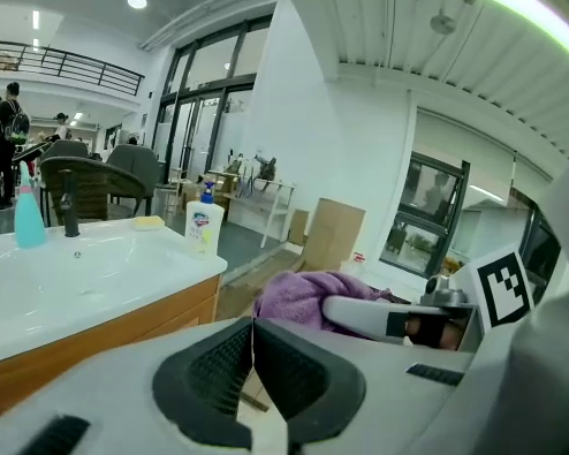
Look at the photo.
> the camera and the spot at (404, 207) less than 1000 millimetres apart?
Nope
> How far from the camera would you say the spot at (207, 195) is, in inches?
Approx. 15.0 inches
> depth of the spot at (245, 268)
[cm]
Approx. 151.5 centimetres
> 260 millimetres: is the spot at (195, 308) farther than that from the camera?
Yep
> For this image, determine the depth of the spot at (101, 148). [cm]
Approx. 341.3 centimetres
